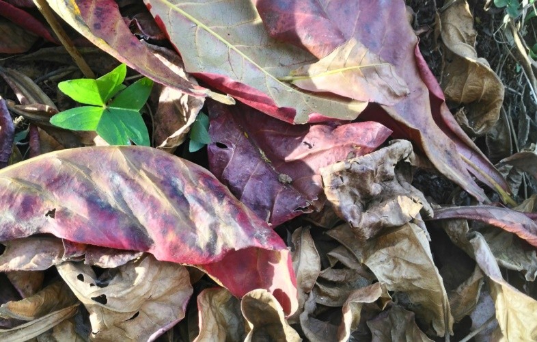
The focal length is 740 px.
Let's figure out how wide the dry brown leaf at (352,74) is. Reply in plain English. Roughly 3.7 centimetres.
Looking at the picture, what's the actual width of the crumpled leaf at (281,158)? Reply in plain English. My estimate is 6.4 centimetres.
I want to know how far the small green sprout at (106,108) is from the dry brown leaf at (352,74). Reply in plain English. About 15.8 centimetres.
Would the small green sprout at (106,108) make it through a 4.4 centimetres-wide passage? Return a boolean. false
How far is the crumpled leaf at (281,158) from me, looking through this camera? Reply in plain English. Close to 48.2 centimetres.
